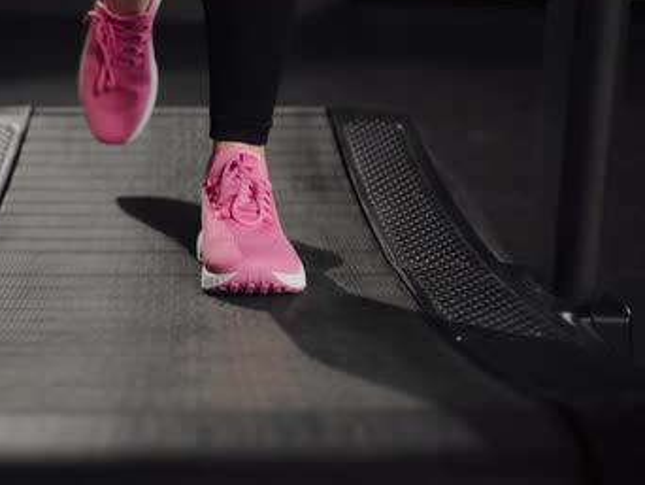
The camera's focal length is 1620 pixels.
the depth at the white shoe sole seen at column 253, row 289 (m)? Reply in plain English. In this image, the depth of the white shoe sole seen at column 253, row 289 is roughly 1.386 m.
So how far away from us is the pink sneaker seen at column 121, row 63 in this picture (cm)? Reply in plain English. The pink sneaker seen at column 121, row 63 sits 163.1 cm from the camera.
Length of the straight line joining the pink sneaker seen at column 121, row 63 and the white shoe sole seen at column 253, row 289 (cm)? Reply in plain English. The pink sneaker seen at column 121, row 63 and the white shoe sole seen at column 253, row 289 are 34.4 cm apart.
